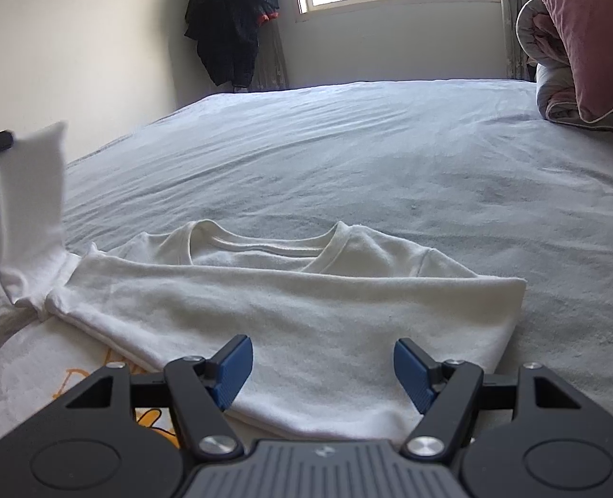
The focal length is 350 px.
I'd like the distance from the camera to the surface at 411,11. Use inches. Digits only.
72

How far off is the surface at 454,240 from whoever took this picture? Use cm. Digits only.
25

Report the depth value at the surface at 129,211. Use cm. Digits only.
46

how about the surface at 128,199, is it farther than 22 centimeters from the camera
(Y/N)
Y

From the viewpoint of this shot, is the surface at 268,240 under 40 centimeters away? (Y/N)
Y

